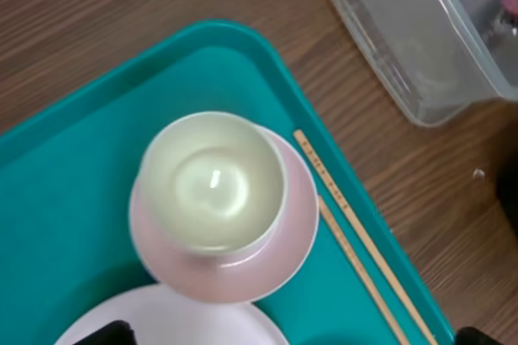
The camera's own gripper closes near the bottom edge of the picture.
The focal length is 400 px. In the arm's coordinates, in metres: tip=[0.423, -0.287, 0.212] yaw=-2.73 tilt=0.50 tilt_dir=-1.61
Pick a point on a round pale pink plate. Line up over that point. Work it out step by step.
Round pale pink plate: pixel (233, 279)
Going straight down, the gripper lands at: (239, 259)
Gap right in the image: about 0.002 m
Gap up in the image: about -0.021 m
Image right, in the arm's axes = (cos(yaw), sin(yaw)) = (cos(-2.73), sin(-2.73)) = (-0.916, -0.400)
Image up, in the arm's axes = (-sin(yaw), cos(yaw)) = (0.400, -0.916)
Move = gap right * image right + gap up * image up = 0.002 * (-0.916, -0.400) + (-0.021) * (0.400, -0.916) = (-0.010, 0.018) m
Target = tip + move = (0.423, -0.287) + (-0.010, 0.018) = (0.413, -0.269) m
Length of the move = sqrt((-0.010)^2 + 0.018^2) = 0.021 m
Lined up before moving (within 0.02 m)? 0.021 >= 0.02, so no
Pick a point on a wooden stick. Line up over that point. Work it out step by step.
Wooden stick: pixel (300, 138)
Going straight down, the gripper lands at: (239, 259)
Gap right in the image: about 0.055 m
Gap up in the image: about 0.080 m
Image right, in the arm's axes = (cos(yaw), sin(yaw)) = (cos(-2.73), sin(-2.73)) = (-0.916, -0.400)
Image up, in the arm's axes = (-sin(yaw), cos(yaw)) = (0.400, -0.916)
Move = gap right * image right + gap up * image up = 0.055 * (-0.916, -0.400) + 0.080 * (0.400, -0.916) = (-0.018, -0.095) m
Target = tip + move = (0.423, -0.287) + (-0.018, -0.095) = (0.405, -0.382) m
Length of the move = sqrt((-0.018)^2 + (-0.095)^2) = 0.097 m
Lined up before moving (within 0.02 m)? 0.097 >= 0.02, so no
